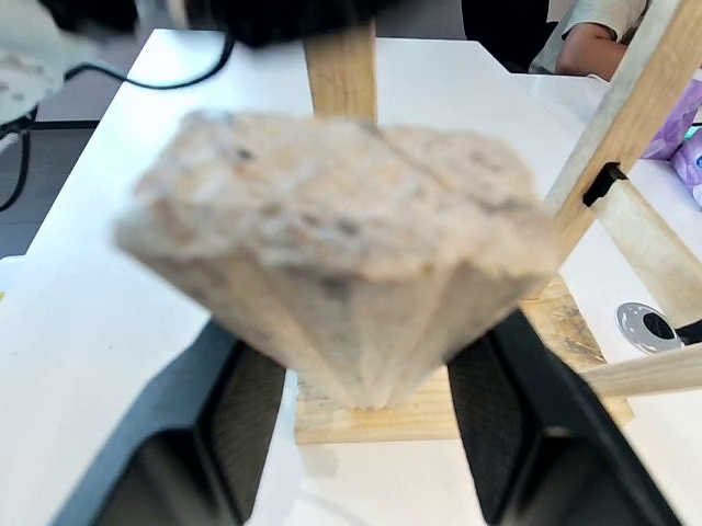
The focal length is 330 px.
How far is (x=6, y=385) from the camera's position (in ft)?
0.764

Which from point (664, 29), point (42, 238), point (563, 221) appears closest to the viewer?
point (664, 29)

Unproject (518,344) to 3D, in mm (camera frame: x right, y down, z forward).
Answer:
(31, 13, 63)

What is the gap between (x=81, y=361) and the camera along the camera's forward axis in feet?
0.811

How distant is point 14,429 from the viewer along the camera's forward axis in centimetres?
21.7

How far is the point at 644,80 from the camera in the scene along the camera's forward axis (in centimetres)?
14.6

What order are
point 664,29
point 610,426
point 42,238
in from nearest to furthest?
point 610,426
point 664,29
point 42,238

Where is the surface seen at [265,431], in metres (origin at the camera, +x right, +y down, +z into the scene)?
(-0.020, 0.035, 0.075)

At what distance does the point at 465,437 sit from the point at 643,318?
31.2 centimetres

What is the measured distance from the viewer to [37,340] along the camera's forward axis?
0.835 ft

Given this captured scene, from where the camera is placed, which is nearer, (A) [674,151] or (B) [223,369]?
(B) [223,369]

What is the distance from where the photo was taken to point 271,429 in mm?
79

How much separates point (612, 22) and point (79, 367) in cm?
105.5

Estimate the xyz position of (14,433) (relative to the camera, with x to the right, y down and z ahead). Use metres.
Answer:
(-0.226, 0.102, 0.215)

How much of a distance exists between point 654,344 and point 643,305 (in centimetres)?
4.1

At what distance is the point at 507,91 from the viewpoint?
22.02 inches

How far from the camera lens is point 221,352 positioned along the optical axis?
62mm

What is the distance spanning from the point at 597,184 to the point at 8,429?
395 mm

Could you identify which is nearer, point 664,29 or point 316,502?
point 664,29

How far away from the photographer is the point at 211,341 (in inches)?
2.56

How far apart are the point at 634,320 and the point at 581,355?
9.6 centimetres

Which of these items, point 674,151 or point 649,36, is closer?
point 649,36
